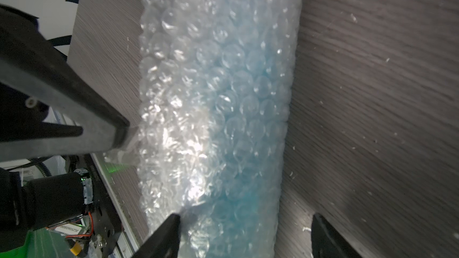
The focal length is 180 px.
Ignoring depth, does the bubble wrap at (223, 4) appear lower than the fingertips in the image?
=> nope
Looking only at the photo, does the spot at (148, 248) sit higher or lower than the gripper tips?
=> lower
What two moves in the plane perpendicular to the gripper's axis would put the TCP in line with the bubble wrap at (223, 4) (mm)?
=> 11 to the left, 93 up
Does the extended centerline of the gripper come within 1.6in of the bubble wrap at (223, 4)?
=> nope
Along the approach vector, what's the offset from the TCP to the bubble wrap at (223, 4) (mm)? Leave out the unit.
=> 20
